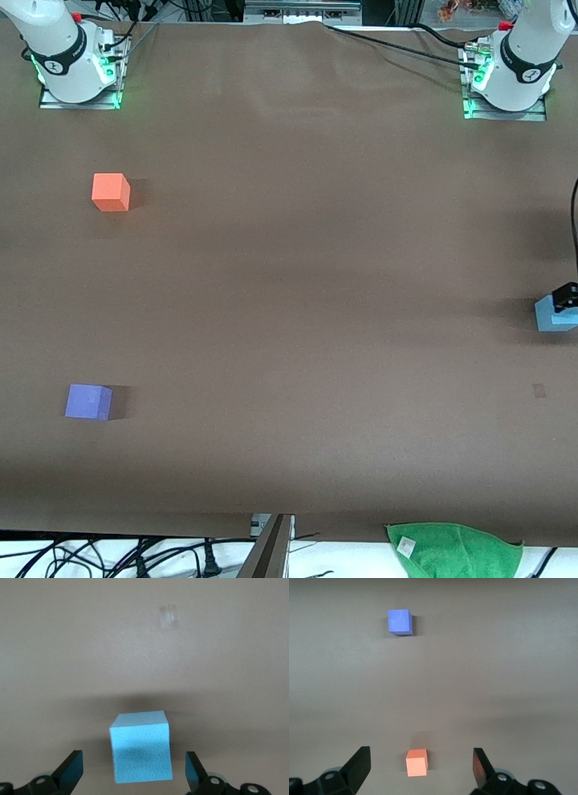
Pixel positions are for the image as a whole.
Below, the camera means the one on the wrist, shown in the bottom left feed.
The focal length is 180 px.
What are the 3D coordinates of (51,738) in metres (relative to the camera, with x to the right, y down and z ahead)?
(-0.124, 0.066, 0.228)

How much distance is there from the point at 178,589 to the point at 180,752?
0.203 m

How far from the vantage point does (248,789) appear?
95mm

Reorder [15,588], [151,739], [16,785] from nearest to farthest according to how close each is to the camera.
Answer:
[151,739], [15,588], [16,785]

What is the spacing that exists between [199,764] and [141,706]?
0.111 m

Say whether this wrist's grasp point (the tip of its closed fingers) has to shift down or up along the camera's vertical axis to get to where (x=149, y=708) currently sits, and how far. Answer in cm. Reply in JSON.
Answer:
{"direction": "up", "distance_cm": 3.7}

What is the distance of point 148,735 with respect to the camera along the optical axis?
0.532 feet

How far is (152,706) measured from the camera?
0.223 m

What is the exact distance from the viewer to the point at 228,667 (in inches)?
8.51

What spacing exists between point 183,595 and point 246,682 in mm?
132

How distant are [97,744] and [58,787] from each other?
121mm

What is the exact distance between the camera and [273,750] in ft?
0.751

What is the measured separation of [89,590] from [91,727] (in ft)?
0.545

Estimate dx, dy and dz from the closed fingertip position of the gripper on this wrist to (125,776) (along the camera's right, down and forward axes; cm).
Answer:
(-0.9, 2.2, 0.1)

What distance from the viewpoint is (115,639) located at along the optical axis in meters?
0.212

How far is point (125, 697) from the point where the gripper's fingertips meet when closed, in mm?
78

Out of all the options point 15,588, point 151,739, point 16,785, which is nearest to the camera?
point 151,739

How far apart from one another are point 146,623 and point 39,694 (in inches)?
6.34

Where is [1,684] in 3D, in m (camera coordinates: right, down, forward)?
(-0.182, -0.006, 0.219)

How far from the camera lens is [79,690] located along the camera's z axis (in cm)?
22.0

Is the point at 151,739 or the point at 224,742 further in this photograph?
the point at 224,742

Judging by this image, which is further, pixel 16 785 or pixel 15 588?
pixel 16 785

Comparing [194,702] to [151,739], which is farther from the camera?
[194,702]

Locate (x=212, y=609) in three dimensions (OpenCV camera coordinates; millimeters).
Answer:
(79, -93, 207)

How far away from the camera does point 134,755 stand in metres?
0.164

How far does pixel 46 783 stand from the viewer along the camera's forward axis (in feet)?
0.329

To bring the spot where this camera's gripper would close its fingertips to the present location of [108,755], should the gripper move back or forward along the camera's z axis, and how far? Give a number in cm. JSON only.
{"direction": "forward", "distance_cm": 6.7}
